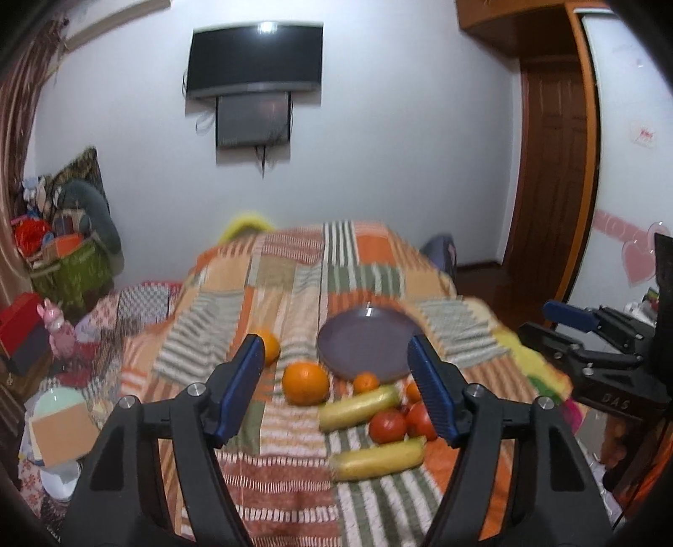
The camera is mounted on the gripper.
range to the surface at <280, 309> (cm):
54.9
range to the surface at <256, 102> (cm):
105.9
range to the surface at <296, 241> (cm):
76.4
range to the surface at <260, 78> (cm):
100.5
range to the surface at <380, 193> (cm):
155.4
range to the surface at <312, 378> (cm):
32.5
